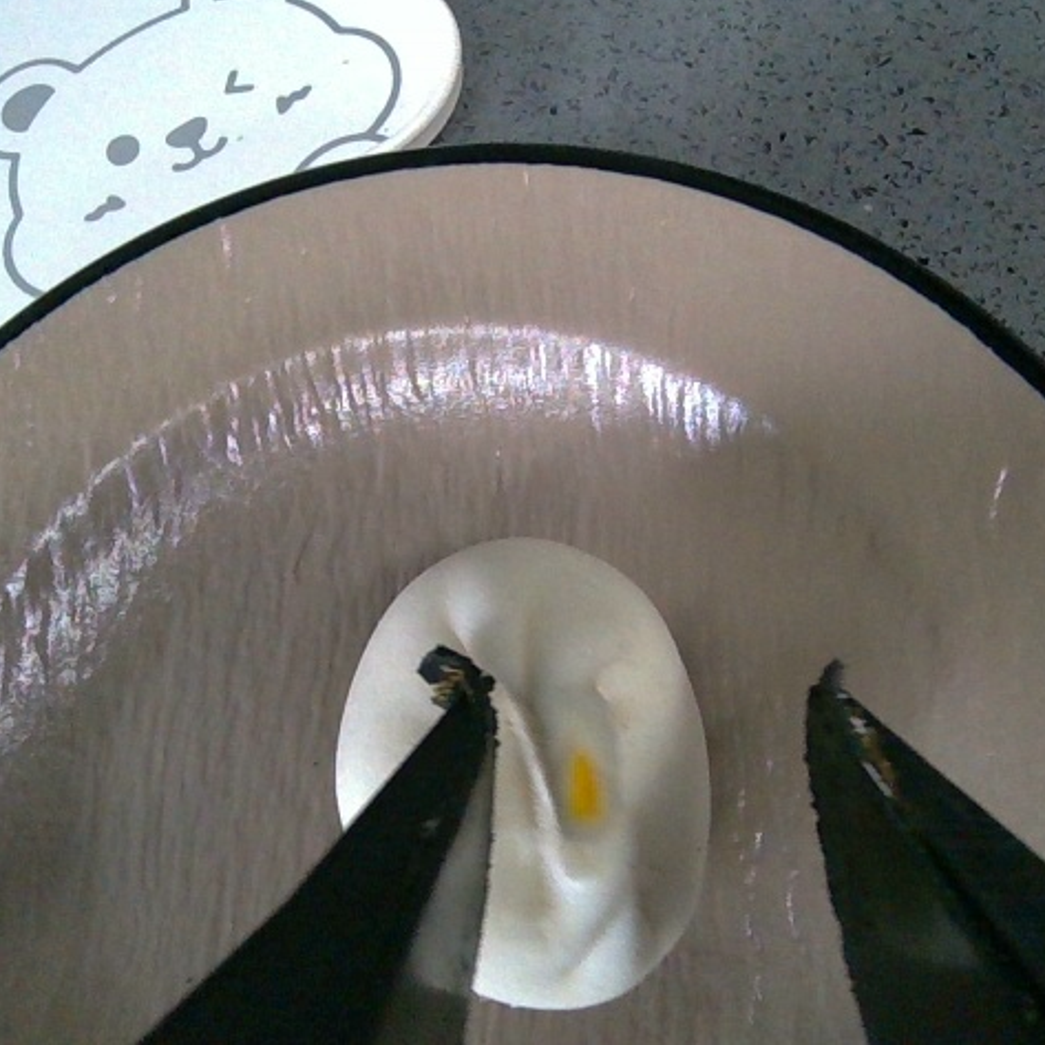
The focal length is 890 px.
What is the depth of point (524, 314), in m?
0.150
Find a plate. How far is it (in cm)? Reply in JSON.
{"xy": [917, 537], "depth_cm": 12.7}
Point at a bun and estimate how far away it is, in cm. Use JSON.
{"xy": [526, 792], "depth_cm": 10.7}
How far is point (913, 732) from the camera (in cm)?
12.3
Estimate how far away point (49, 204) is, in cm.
22.7
